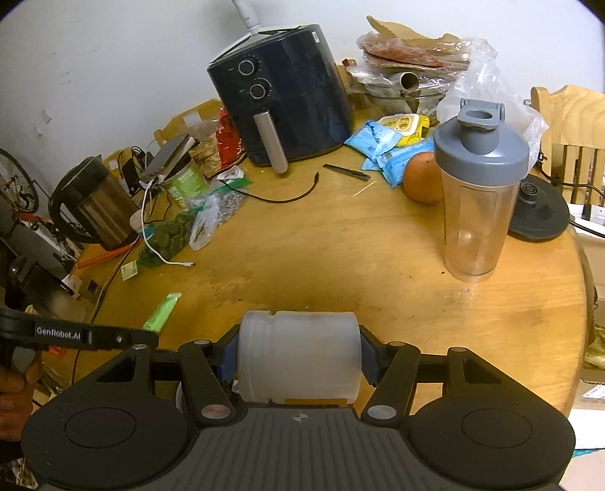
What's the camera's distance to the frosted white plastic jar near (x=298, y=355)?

Close to 11.8 cm.

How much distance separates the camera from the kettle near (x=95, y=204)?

Roughly 58.2 cm.

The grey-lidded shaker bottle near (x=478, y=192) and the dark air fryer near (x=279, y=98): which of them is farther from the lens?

Farther: the dark air fryer

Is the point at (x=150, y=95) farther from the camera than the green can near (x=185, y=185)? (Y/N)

Y

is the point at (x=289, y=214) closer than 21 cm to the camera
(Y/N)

N

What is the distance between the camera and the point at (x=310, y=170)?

57.3 cm.

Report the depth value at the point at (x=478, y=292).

Its depth is about 28.5 cm.

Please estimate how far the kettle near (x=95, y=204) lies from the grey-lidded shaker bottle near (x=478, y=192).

~78.5 cm

